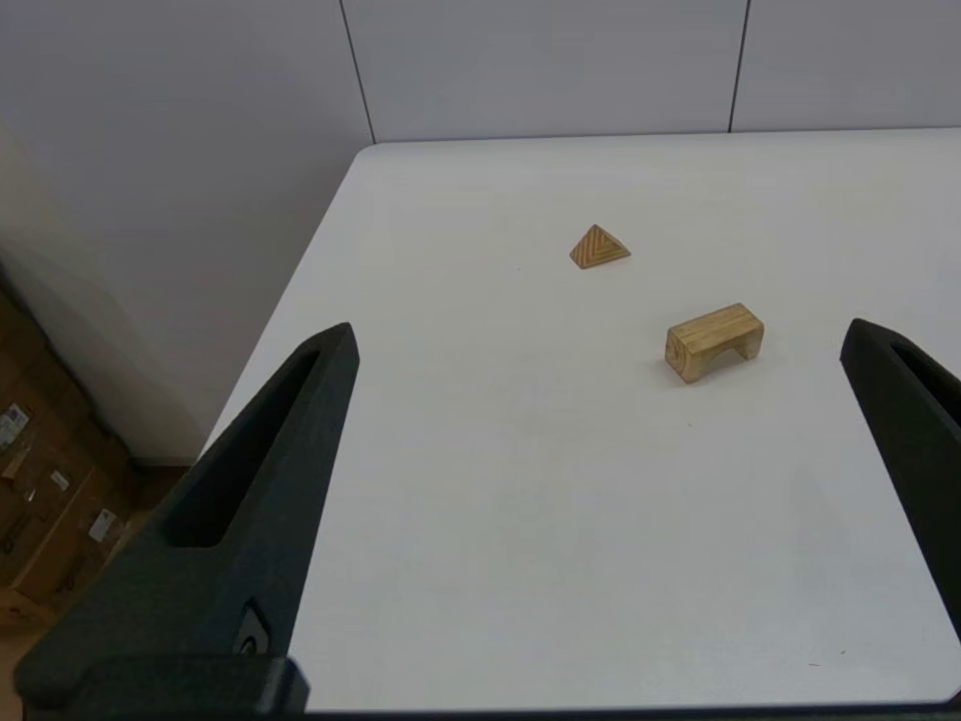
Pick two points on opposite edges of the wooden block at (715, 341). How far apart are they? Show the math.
True span ≈ 6.9 cm
Opposite edges: (666, 361), (760, 323)
Span in the image = √((760 − 666)² + (361 − 323)²) = 101 px
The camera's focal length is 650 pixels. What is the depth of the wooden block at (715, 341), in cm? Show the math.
Distance from the camera = focal length × true span ÷ span in the image = 650 × 6.9 ÷ 101 = 44.4 cm
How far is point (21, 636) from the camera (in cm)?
106.4
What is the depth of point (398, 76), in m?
0.673
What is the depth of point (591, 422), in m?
0.419
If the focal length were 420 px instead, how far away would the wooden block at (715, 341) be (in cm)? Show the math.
Distance from the camera = focal length × true span ÷ span in the image = 420 × 6.9 ÷ 101 = 28.7 cm
